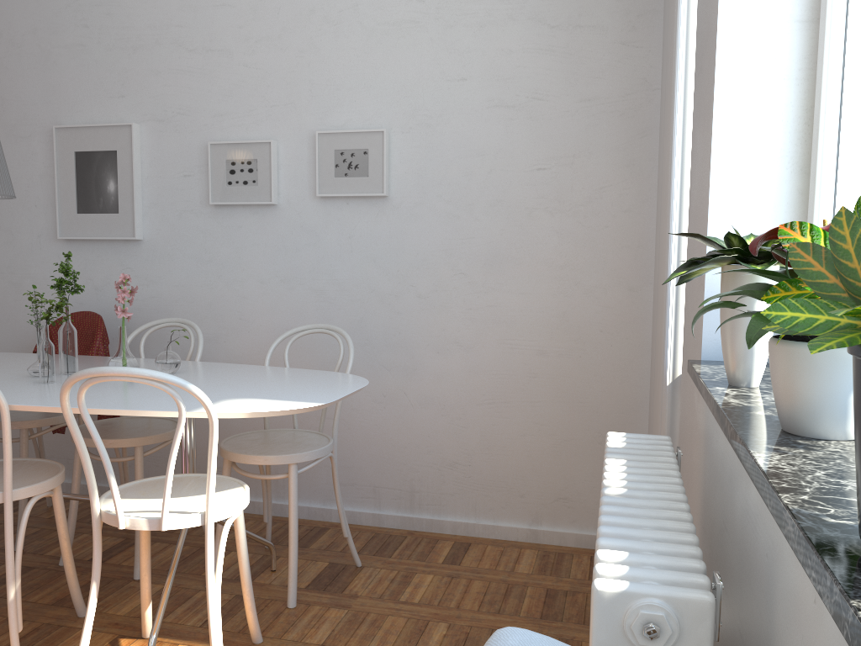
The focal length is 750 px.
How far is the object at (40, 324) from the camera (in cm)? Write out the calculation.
Edges: (38, 289), (42, 380)
Physical size ≈ 30.4 cm
Size in the image = √((42 - 38)² + (380 - 289)²) = 91 px
Depth = focal length · physical size / size in the image = 750 · 30.4 / 91 = 250.5 cm
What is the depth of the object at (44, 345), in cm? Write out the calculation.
Edges: (37, 287), (41, 382)
Physical size ≈ 30.1 cm
Size in the image = √((41 - 37)² + (382 - 287)²) = 95 px
Depth = focal length · physical size / size in the image = 750 · 30.1 / 95 = 237.6 cm
